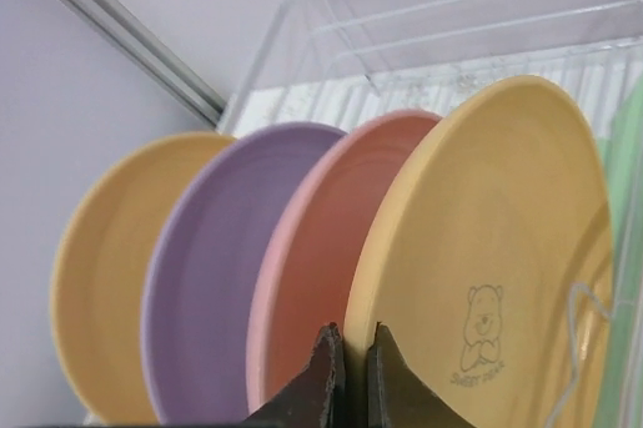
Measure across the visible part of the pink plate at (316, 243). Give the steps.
Actual span ≈ 11.4 cm
Edge pixels: (248, 403), (384, 117)
Span in the image = sqrt((384 - 248)^2 + (403 - 117)^2) = 317 px
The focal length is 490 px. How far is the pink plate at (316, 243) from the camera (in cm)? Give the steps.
Depth = focal length * actual span / span in the image = 490 * 11.4 / 317 = 17.6 cm
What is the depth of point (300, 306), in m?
0.16
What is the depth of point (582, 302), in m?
0.22
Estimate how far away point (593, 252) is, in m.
0.22
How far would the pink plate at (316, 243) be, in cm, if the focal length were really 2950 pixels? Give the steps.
Depth = focal length * actual span / span in the image = 2950 * 11.4 / 317 = 106.1 cm
